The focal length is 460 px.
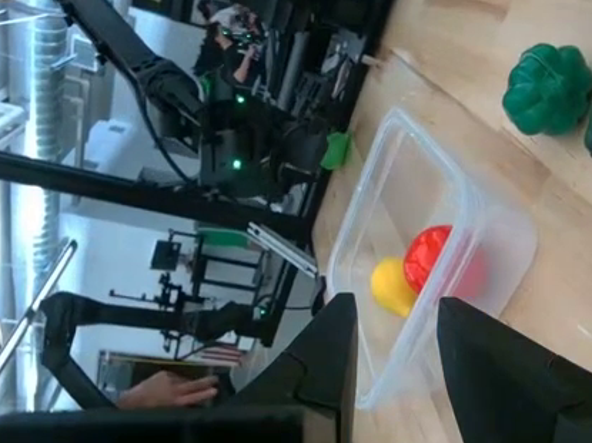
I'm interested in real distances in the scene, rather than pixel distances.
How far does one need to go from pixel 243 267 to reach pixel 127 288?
3.769 feet

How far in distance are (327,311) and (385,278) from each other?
286mm

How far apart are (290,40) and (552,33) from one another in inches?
33.68

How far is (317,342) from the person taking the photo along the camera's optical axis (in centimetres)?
7.7

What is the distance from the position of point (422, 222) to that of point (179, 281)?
4.727 meters

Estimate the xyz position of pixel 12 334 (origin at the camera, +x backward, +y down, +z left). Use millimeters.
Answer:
(-4128, 959, 2382)

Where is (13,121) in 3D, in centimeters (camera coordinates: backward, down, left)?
(-400.1, -80.2, 226.0)

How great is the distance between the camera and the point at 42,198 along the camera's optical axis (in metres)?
4.095

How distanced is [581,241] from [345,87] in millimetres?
532

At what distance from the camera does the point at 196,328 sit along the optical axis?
93.0cm

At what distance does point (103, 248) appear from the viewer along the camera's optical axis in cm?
469.3

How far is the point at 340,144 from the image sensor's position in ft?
2.290

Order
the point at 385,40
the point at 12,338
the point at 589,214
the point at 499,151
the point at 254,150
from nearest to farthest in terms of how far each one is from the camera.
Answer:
the point at 589,214 → the point at 499,151 → the point at 254,150 → the point at 385,40 → the point at 12,338

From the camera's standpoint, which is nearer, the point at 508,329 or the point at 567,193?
the point at 508,329

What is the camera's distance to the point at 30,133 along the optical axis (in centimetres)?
408.7

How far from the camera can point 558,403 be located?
0.183 feet

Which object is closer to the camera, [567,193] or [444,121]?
[567,193]

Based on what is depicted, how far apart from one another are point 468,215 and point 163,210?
62.5 cm

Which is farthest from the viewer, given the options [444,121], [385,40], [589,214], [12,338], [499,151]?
[12,338]

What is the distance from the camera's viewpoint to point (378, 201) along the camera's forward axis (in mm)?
529

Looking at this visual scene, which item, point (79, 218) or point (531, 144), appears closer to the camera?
point (531, 144)

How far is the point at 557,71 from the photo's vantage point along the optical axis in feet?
0.753

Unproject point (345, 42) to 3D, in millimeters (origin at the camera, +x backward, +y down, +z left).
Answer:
(-734, -284, -81)
